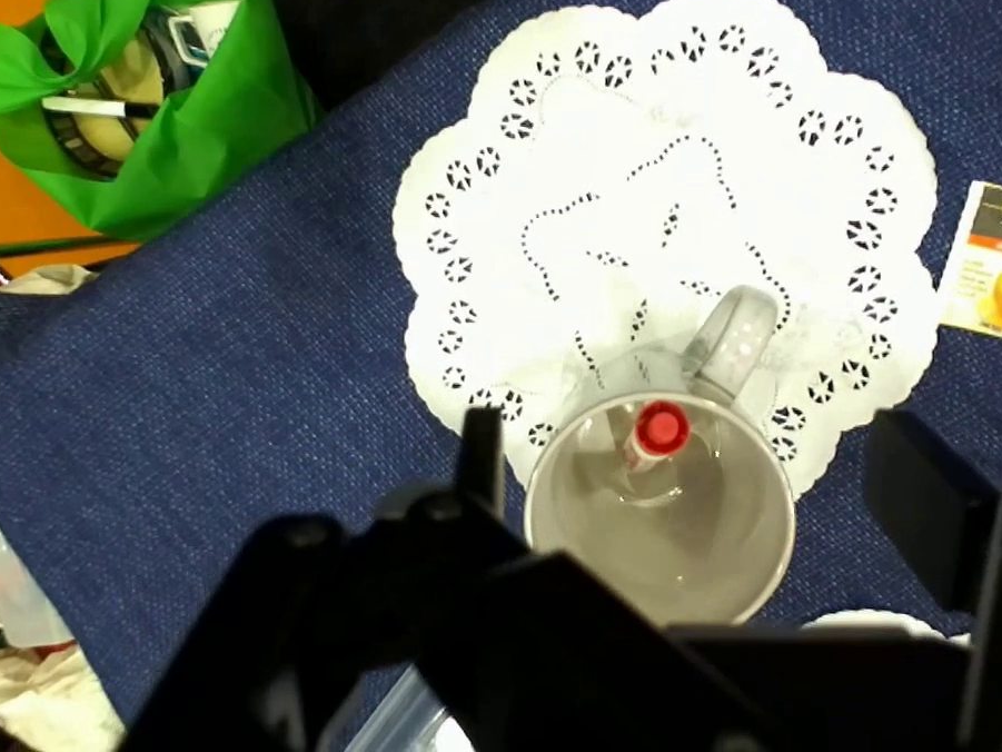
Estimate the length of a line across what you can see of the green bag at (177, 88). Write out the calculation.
Physical size ~ 33.4 cm
Endpoints: (4, 155), (286, 47)
Size in pixels = sqrt((286 - 4)**2 + (155 - 47)**2) = 302 px
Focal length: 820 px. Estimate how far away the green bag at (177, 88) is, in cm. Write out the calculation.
Distance = focal length * physical size / size in pixels = 820 * 33.4 / 302 = 90.7 cm
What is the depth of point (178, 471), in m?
0.422
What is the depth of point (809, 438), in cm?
38.2
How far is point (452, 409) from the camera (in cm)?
39.8
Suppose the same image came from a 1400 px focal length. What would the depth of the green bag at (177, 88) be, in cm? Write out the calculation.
Distance = focal length * physical size / size in pixels = 1400 * 33.4 / 302 = 154.8 cm
